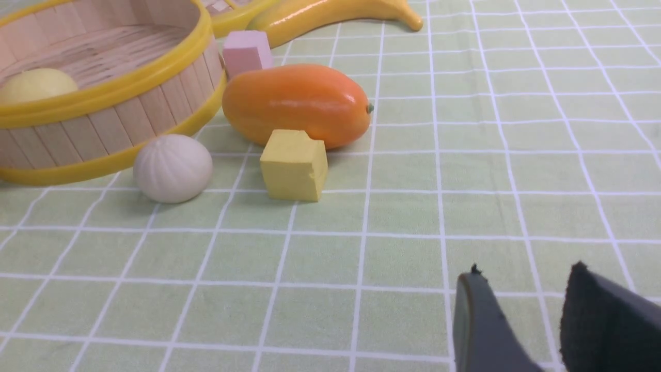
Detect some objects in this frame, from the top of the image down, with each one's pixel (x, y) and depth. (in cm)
pink block: [243, 51], 41.3 cm
round wooden basket: [143, 70], 33.8 cm
yellow cube block: [294, 166], 30.2 cm
white garlic bulb: [170, 168], 31.4 cm

